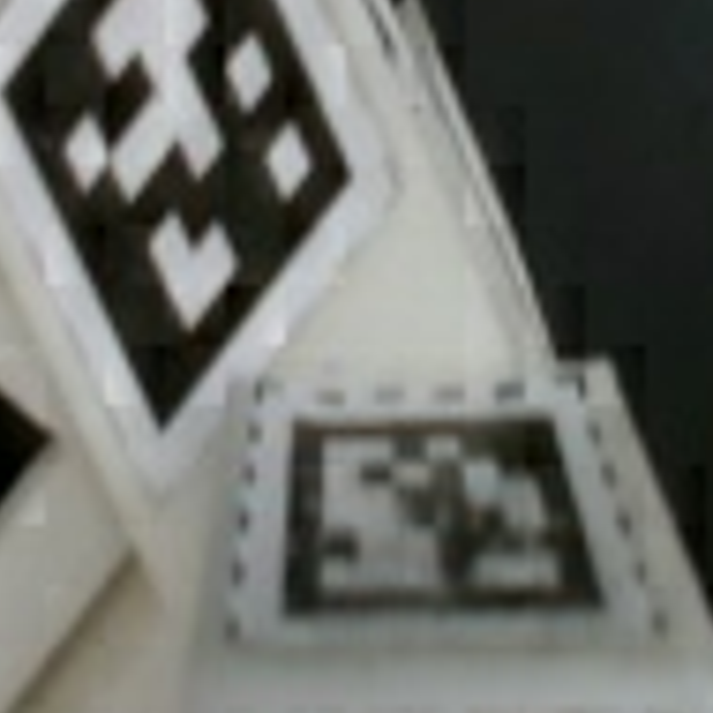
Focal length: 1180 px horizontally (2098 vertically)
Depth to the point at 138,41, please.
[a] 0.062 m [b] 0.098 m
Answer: [b] 0.098 m
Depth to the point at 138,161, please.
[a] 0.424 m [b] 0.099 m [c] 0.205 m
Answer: [b] 0.099 m
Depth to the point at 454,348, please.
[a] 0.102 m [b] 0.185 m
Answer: [a] 0.102 m
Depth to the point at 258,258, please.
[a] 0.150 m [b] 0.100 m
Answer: [b] 0.100 m
